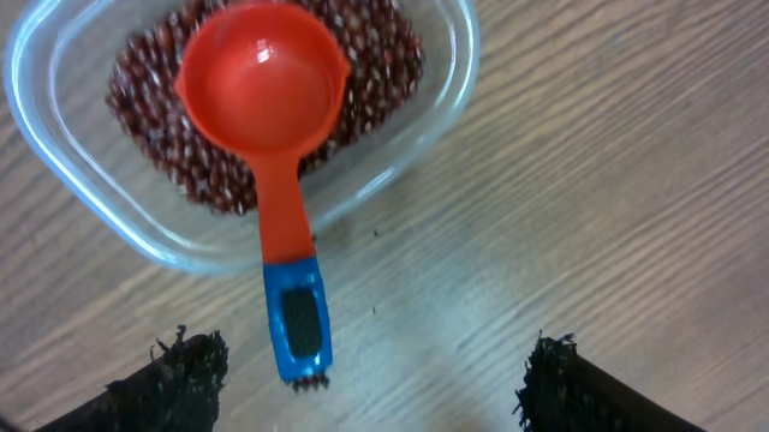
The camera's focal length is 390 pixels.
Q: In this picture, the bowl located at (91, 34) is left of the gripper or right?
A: left
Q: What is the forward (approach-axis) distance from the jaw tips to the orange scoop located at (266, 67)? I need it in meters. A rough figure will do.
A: 0.11
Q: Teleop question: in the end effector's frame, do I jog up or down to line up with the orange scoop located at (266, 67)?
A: up
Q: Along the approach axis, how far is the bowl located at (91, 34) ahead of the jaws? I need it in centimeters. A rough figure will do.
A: 13
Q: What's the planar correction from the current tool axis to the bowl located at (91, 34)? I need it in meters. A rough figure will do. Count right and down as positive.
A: [-0.14, -0.07]
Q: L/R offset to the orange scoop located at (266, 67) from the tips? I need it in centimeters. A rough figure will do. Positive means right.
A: -5
